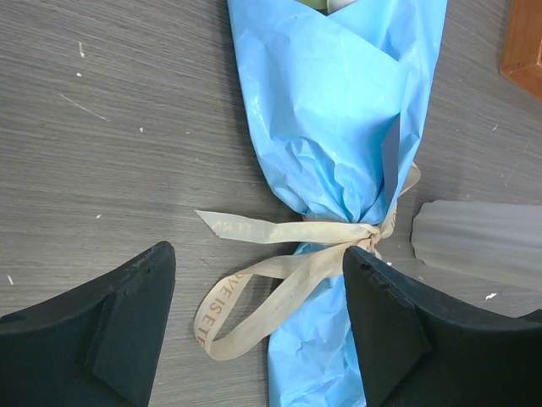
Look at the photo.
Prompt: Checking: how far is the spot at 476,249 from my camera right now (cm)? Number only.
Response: 37.7

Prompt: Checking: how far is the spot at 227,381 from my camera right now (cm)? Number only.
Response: 33.0

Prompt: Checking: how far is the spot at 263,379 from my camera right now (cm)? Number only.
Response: 35.0

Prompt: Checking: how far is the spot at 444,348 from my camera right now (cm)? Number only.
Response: 6.6

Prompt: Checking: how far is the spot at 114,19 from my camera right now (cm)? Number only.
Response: 26.4

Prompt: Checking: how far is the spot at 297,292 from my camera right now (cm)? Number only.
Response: 30.7

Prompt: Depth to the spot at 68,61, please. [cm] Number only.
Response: 25.1

